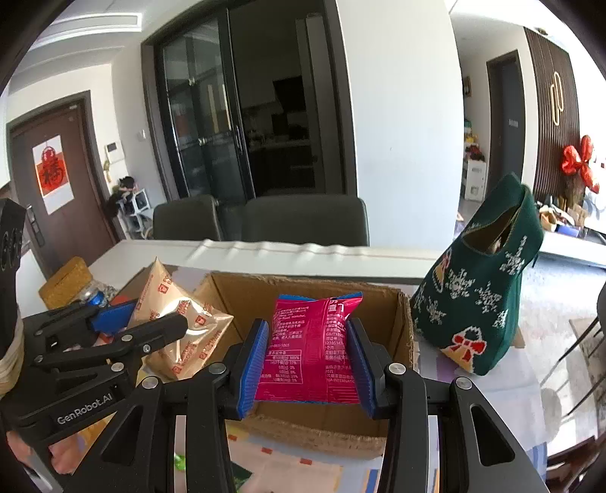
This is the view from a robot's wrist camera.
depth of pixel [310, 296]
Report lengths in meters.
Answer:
0.251 m
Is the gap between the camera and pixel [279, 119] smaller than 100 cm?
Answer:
No
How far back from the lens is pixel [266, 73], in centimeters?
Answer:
262.7 cm
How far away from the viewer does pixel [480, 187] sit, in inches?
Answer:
99.4 in
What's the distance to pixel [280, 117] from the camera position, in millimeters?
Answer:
3084 mm
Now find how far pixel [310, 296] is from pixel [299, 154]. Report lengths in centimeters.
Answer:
325.1 cm
